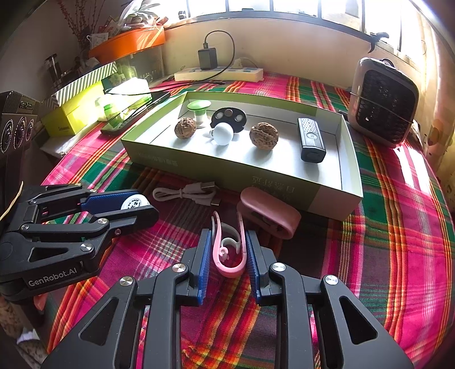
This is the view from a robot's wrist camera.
Q1. In the photo, compared with the pink case at (277, 217), is the black remote down or up?
1. down 2. up
A1. 2

Q2. Is the width of the pink case at (277, 217) small enough for fingers that open to 1 cm?
1. No 2. Yes
A2. 1

Q3. Which direction must the black remote be moved, horizontally, to be centred in the photograph?
1. left 2. right
A3. 1

